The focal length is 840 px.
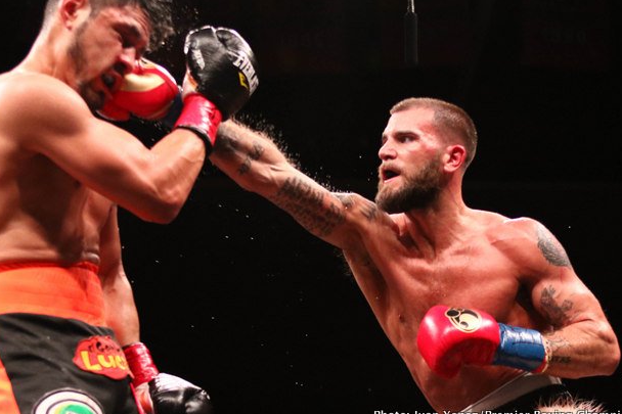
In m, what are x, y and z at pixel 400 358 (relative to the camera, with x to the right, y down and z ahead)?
(0.46, 0.78, 4.38)

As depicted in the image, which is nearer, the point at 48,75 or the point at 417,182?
the point at 48,75

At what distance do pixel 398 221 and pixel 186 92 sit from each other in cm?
100

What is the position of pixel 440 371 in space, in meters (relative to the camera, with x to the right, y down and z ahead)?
(0.31, 0.40, 2.04)

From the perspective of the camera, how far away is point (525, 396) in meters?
2.18

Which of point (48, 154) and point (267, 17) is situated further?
point (267, 17)

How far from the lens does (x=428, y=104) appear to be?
2.54 meters

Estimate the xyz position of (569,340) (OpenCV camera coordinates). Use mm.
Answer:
(645, 335, 2119)

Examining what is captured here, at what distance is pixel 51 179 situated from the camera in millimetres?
1398

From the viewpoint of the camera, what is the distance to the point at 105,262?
1.74m

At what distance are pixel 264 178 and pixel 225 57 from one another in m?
0.58

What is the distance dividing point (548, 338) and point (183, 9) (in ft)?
9.16

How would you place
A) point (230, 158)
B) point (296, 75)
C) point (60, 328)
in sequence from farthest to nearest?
point (296, 75)
point (230, 158)
point (60, 328)

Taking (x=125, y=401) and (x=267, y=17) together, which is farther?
(x=267, y=17)

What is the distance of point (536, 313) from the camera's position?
2303 millimetres

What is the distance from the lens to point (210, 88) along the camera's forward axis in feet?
5.40

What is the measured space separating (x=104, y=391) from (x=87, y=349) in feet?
0.24

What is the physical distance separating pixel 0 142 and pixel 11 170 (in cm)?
5

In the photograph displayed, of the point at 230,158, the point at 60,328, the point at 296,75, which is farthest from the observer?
the point at 296,75

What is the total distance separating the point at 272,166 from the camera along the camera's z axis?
2.25 m

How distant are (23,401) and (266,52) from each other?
10.5 feet

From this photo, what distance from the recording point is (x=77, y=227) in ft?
4.73

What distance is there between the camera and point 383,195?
7.86 feet
